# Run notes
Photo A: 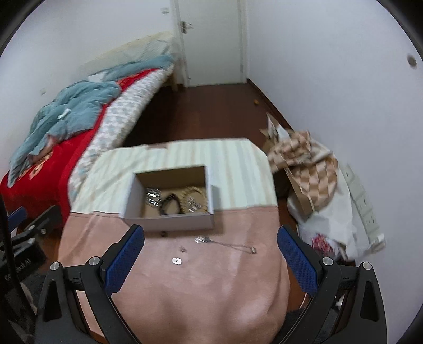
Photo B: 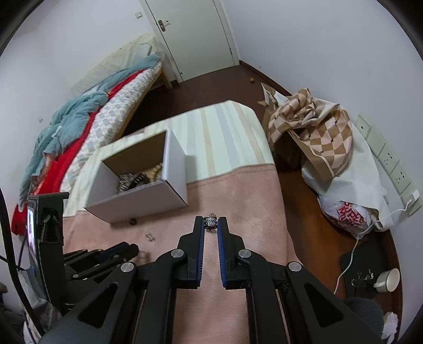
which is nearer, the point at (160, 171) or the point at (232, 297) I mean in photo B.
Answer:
point at (232, 297)
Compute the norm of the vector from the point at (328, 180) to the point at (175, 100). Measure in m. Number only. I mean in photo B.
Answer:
1.692
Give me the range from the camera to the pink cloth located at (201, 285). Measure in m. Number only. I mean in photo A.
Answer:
0.255
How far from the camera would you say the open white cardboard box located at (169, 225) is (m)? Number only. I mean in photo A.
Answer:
0.304
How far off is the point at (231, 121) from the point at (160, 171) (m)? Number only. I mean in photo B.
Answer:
0.183
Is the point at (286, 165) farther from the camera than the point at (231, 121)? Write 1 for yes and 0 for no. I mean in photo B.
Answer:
1
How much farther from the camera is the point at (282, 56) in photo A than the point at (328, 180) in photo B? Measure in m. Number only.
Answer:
0.472
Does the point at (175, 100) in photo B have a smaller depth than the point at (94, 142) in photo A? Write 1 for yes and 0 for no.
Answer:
0
